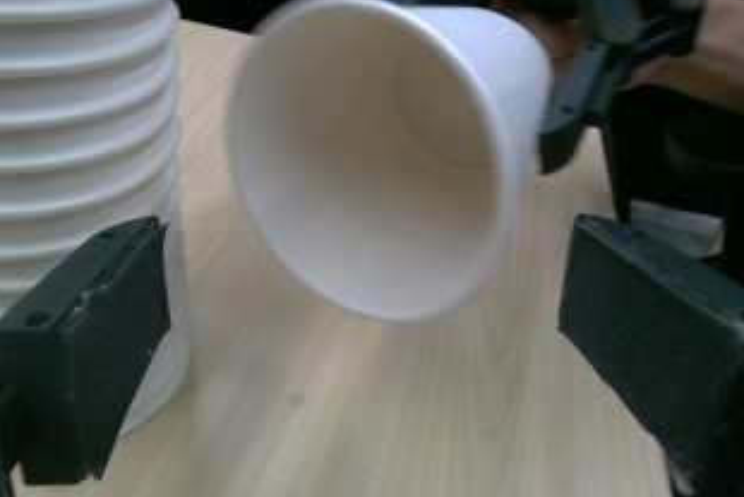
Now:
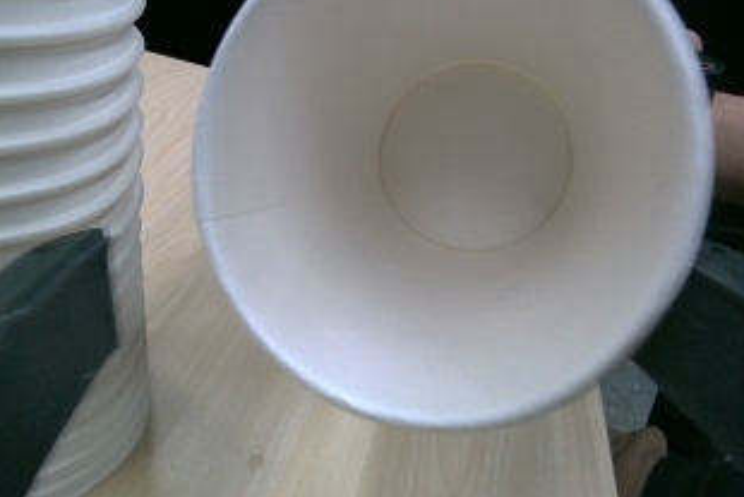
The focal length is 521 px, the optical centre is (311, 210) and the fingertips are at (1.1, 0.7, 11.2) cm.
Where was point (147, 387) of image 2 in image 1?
[190, 332]
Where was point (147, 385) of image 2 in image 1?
[190, 329]
